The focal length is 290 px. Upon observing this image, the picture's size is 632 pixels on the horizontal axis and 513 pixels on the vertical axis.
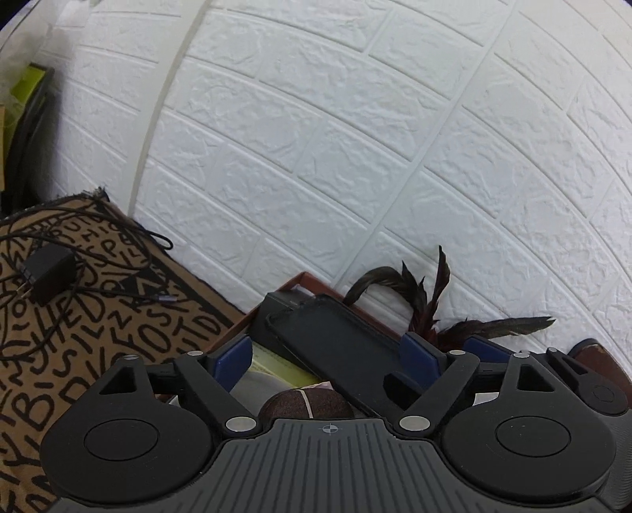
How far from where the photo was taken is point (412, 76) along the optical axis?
239 millimetres

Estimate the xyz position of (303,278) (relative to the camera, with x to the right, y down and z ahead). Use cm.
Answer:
(-2.8, 1.2, 33.9)

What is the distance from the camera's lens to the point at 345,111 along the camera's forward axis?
0.884ft

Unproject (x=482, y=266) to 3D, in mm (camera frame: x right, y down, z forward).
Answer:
(168, -2, 291)

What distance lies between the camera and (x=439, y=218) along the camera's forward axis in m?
0.29

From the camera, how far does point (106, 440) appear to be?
0.04m

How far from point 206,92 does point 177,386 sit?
1.122 ft

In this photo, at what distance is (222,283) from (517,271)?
371 mm

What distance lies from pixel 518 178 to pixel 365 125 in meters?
0.17

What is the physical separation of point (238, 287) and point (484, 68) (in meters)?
0.39

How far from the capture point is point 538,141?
0.23 meters

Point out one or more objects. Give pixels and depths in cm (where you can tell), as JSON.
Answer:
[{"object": "black box", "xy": [275, 307]}, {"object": "black phone case", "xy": [336, 347]}, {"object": "yellow packet", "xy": [277, 363], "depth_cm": 24.1}, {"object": "reddish-brown container", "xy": [304, 276], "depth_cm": 33.8}, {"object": "black charger", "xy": [47, 276]}]

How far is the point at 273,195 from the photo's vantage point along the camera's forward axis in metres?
0.32

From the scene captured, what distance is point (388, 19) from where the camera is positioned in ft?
0.71

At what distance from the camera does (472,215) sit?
0.28 meters

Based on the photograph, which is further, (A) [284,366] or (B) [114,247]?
(B) [114,247]

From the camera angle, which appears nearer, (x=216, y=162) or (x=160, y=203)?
(x=216, y=162)

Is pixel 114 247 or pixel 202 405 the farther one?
pixel 114 247
